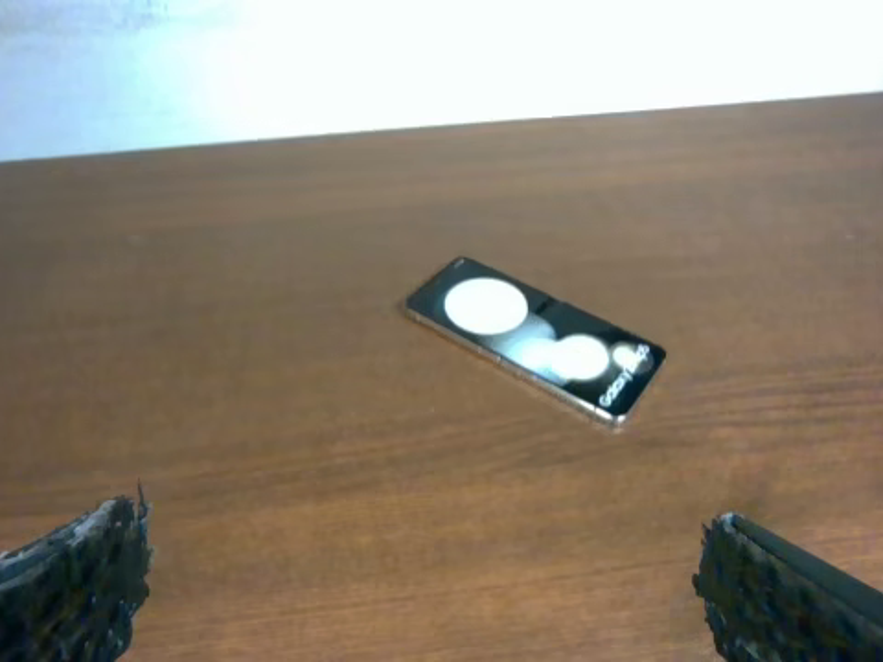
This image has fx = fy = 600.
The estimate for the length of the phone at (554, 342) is 16.4 cm.
